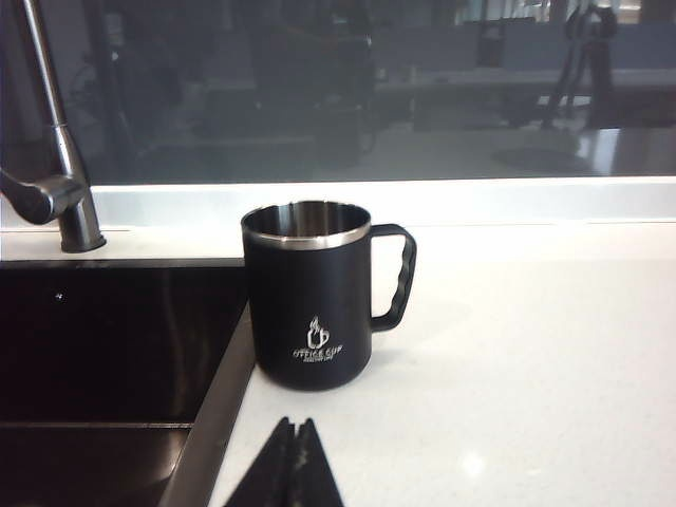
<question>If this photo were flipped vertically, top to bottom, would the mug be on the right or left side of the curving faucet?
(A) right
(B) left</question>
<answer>A</answer>
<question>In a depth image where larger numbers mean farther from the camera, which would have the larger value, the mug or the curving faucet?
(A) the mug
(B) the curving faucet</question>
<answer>B</answer>
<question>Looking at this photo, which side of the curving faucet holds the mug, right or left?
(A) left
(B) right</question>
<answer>B</answer>
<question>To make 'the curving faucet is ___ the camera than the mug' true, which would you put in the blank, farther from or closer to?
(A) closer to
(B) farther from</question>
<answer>B</answer>
